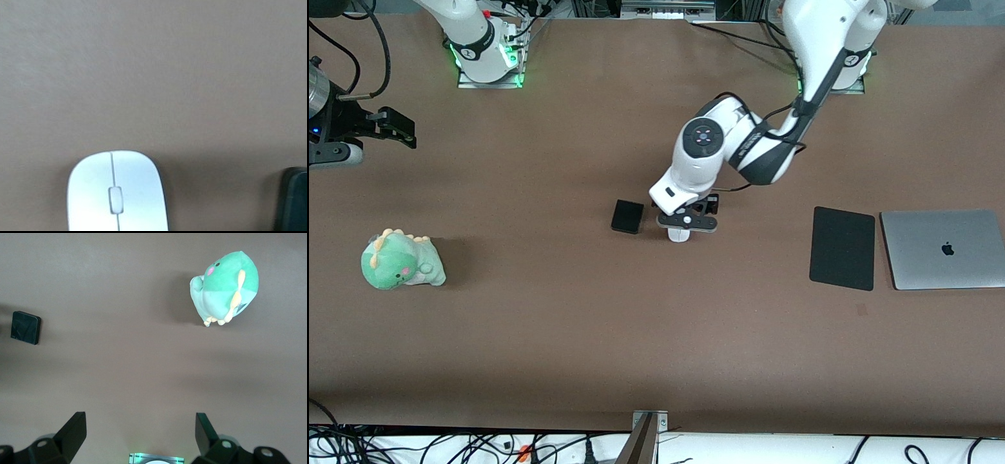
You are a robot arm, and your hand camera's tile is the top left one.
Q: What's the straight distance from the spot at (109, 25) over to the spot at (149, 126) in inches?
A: ~2.5 inches
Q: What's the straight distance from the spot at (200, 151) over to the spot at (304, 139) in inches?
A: ~2.5 inches
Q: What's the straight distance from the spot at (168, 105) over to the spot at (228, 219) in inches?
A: ~3.1 inches
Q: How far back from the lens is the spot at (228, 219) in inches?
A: ~9.1 inches
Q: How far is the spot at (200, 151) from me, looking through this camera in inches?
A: ~9.0 inches
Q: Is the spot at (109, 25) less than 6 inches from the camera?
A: no
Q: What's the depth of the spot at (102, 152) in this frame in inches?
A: ~8.8 inches
